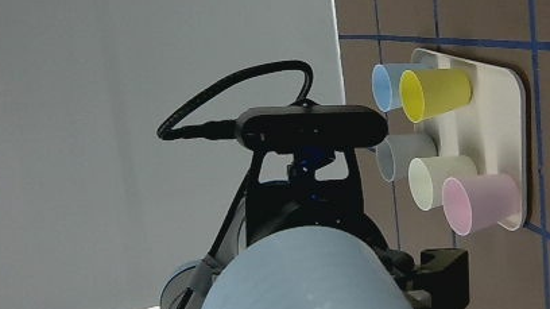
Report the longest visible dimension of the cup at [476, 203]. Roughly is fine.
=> Approx. 0.11 m
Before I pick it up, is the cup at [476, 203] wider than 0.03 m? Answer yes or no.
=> Yes
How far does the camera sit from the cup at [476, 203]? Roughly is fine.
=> Approx. 0.80 m
